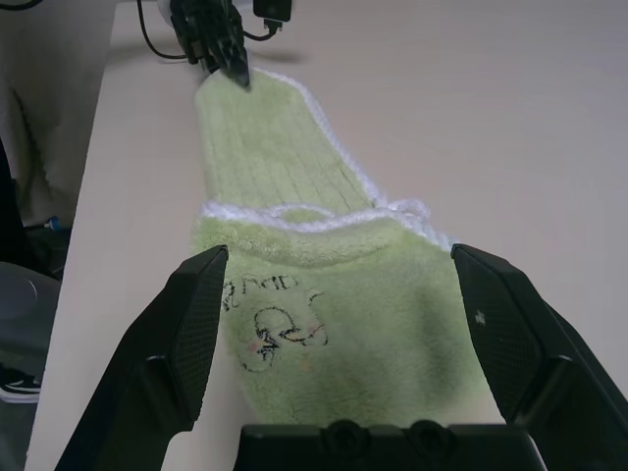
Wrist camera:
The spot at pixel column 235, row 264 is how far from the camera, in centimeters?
It's roughly 18.7 cm from the lens.

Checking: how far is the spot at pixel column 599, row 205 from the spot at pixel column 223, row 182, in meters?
Best guess: 0.257 m.

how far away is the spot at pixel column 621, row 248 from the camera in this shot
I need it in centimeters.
Its depth is about 23.5 cm.

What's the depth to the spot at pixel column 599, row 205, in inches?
Roughly 10.2 in.

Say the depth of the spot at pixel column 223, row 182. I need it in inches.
Close to 10.3 in.

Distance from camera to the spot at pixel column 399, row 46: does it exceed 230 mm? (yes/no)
yes

